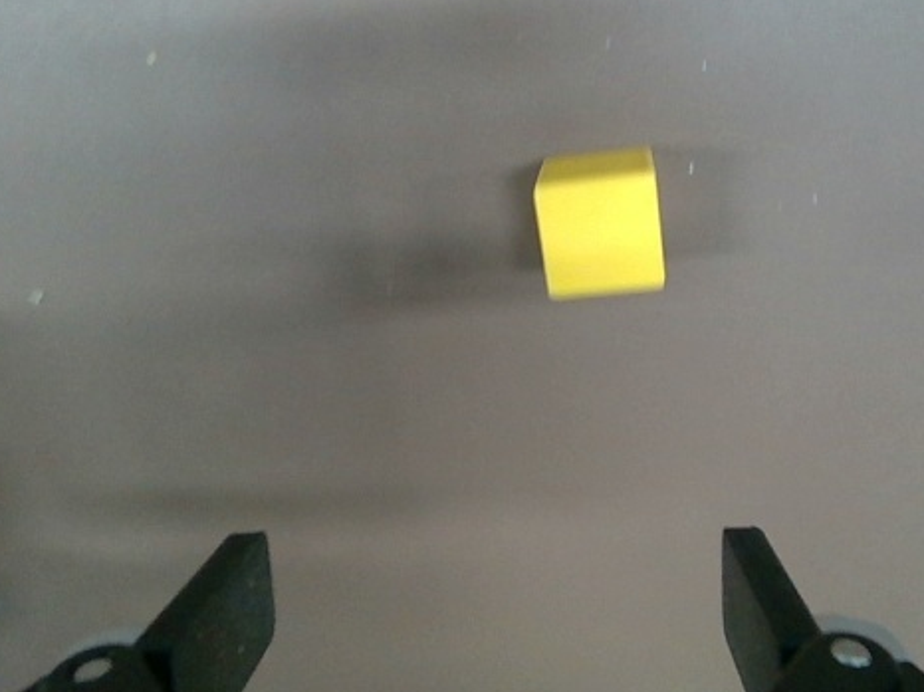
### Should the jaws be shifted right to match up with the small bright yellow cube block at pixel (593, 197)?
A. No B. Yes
B. Yes

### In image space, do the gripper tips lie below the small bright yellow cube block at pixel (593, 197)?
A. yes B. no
A. yes

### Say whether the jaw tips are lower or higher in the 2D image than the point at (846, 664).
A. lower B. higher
B. higher

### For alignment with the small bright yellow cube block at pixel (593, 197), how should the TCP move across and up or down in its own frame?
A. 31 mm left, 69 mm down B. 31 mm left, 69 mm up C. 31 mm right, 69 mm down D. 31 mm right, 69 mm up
D. 31 mm right, 69 mm up

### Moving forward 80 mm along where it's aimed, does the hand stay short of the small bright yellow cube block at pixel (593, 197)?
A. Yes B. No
A. Yes

